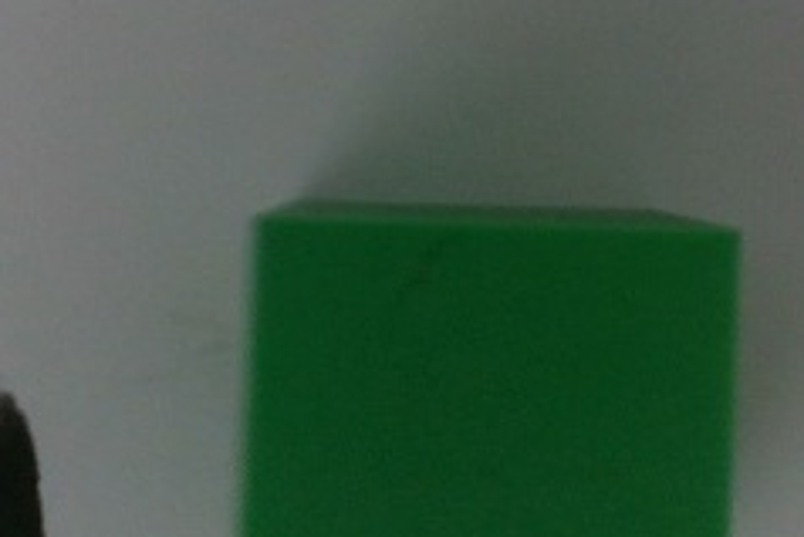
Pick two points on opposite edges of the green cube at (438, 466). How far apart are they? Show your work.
Real span ≈ 5.0 cm
Endpoints: (242, 459), (731, 477)
Span in pixels = sqrt((731 - 242)^2 + (477 - 459)^2) = 489 px
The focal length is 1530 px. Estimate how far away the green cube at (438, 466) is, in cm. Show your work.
Distance from the camera = focal length * real span / span in pixels = 1530 * 5.0 / 489 = 15.6 cm
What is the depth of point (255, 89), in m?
0.192
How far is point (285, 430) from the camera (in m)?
0.155
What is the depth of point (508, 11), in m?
0.194
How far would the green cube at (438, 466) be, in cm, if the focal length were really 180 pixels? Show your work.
Distance from the camera = focal length * real span / span in pixels = 180 * 5.0 / 489 = 1.8 cm
